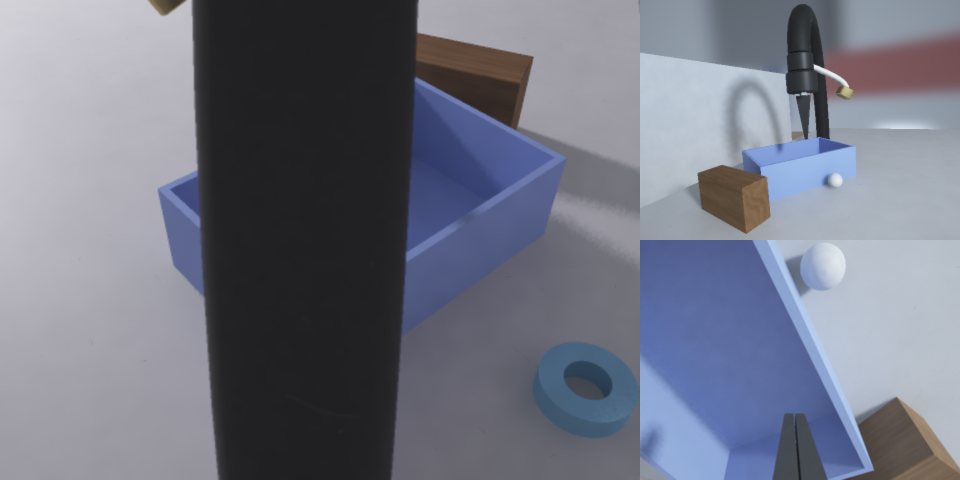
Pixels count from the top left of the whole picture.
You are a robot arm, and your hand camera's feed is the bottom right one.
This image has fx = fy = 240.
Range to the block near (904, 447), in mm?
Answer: The block near (904, 447) sits about 244 millimeters away.
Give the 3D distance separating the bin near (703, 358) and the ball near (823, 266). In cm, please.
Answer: Straight line: 15.0 centimeters.
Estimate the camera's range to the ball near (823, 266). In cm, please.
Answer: 17.2 centimeters, roughly.
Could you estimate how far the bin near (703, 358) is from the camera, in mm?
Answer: Its depth is about 239 millimeters.
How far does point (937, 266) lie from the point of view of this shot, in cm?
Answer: About 21.4 centimeters.
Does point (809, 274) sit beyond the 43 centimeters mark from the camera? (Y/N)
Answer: N
